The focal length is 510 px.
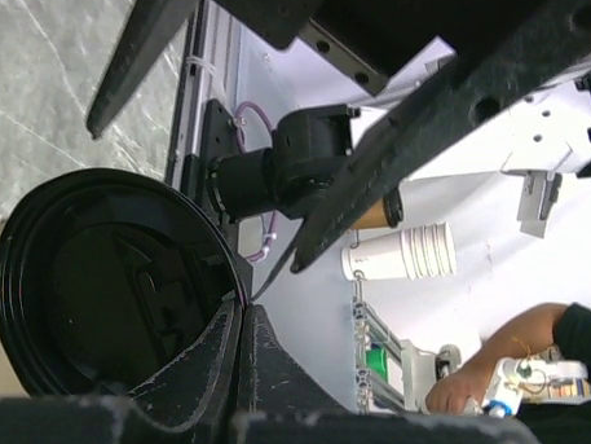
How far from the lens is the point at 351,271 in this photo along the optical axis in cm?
90.5

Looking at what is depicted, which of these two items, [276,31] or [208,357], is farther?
[276,31]

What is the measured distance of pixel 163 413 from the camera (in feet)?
0.225

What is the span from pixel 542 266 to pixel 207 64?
0.896 metres

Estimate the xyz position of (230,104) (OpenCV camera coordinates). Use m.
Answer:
(-0.076, -0.137, 0.598)

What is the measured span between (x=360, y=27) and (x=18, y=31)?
0.242 meters

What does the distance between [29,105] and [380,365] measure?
2.644 feet

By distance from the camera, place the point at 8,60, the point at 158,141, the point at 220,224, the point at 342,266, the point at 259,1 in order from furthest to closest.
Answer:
the point at 342,266, the point at 220,224, the point at 158,141, the point at 8,60, the point at 259,1

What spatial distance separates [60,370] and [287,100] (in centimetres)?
67.3

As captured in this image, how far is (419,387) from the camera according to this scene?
1.127m

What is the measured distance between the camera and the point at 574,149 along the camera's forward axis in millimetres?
416

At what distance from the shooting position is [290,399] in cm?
7.8

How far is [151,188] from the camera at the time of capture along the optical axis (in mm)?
158

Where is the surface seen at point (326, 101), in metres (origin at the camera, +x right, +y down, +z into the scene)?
(0.049, -0.193, 0.835)

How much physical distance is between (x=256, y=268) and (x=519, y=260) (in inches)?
29.95

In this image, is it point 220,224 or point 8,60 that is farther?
point 220,224

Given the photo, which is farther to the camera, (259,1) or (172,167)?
(172,167)

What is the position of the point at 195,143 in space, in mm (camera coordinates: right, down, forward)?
(-99, -78, 502)

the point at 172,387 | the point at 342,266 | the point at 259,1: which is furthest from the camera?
the point at 342,266

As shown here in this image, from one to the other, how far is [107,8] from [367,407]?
70.9 centimetres

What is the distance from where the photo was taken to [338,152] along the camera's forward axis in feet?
1.443

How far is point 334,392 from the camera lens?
0.733m

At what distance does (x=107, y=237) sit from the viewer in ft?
0.536
